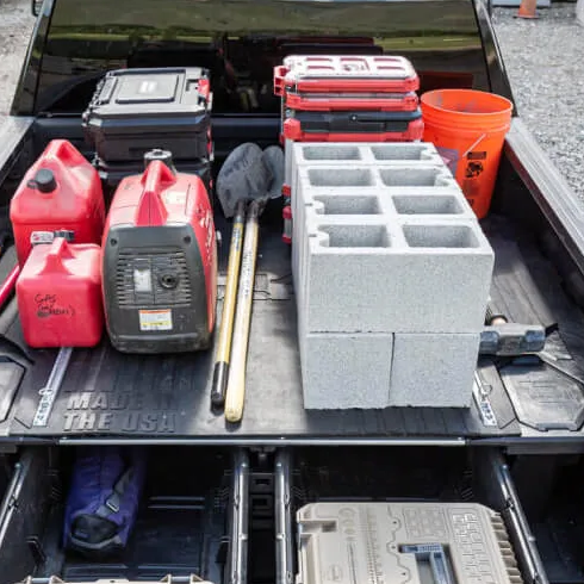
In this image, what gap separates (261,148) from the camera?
482 cm

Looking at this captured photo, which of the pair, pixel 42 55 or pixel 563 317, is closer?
pixel 563 317

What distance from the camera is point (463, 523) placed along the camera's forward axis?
2748 millimetres

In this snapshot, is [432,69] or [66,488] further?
[432,69]

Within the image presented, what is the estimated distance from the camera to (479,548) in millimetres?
2642

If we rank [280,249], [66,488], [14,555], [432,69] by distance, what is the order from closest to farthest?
[14,555] → [66,488] → [280,249] → [432,69]

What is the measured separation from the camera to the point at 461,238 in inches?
117

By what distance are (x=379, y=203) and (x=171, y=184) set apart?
35.0 inches

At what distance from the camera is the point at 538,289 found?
150 inches

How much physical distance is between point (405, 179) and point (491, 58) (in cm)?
148

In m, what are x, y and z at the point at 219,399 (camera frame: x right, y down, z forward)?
(-0.23, 0.35, 2.97)

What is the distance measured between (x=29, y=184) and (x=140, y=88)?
883mm

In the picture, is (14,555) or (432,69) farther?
(432,69)

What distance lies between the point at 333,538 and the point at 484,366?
2.99 ft

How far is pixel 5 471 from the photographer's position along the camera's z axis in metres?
2.92

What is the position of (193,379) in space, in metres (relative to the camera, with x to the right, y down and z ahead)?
(-0.33, 0.30, 3.13)

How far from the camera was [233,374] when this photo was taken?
10.1ft

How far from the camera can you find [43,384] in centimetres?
307

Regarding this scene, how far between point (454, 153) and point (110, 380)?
208 centimetres

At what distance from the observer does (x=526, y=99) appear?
1049 centimetres

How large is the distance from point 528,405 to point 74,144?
2.66 m

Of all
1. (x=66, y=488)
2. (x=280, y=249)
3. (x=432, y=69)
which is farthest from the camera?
(x=432, y=69)

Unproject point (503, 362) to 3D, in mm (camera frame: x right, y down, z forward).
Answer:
(735, 251, 3254)
